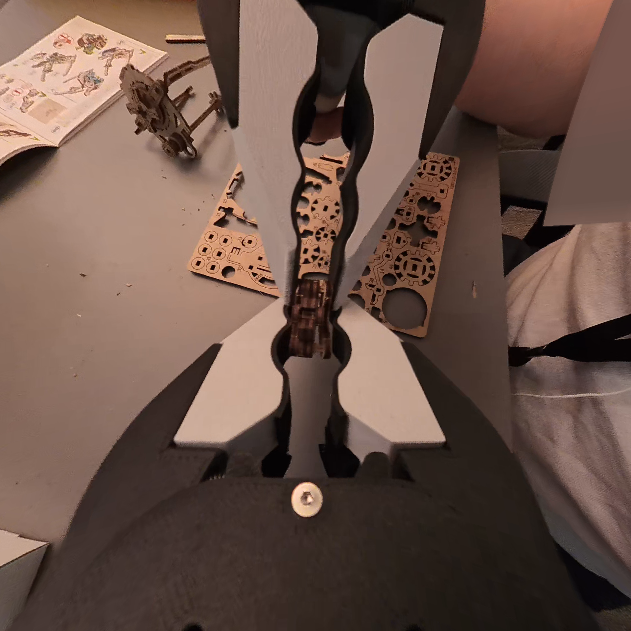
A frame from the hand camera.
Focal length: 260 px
point 44,539 or point 536,413 nearer camera:
point 44,539
point 434,48 vs point 517,359 closest:
point 434,48
front-most of point 13,10, point 384,73:
point 384,73
point 13,10 → point 434,48 length:
21.5 inches
